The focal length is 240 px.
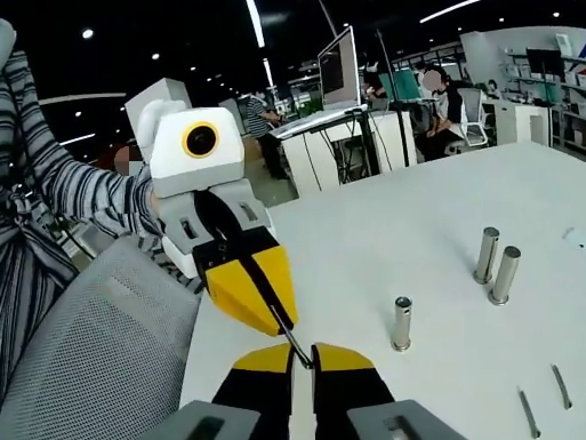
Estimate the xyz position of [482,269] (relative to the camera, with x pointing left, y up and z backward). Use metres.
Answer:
(-0.215, -0.051, -0.207)

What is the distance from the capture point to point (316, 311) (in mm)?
264

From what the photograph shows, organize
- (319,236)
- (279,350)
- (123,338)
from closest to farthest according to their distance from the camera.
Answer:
(279,350), (123,338), (319,236)

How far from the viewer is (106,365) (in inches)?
6.55

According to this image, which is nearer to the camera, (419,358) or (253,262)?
(253,262)

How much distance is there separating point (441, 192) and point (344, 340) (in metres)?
0.37

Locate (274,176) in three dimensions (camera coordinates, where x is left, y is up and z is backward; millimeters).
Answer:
(293, 707, -3882)

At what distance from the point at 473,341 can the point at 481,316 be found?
34 mm

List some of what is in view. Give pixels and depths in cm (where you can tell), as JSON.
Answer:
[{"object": "office chair", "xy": [93, 368]}, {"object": "thin cotter pin", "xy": [285, 329], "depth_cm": 10.9}]

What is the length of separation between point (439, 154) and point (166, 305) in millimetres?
2523

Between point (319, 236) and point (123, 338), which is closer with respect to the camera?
point (123, 338)

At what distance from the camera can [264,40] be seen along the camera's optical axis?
11.745 feet

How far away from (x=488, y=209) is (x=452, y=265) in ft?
0.58

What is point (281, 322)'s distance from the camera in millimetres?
111

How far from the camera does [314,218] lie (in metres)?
0.47

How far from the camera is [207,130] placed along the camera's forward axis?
15.6 cm

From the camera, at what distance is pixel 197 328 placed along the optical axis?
0.935 ft

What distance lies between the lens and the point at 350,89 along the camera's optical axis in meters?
0.61
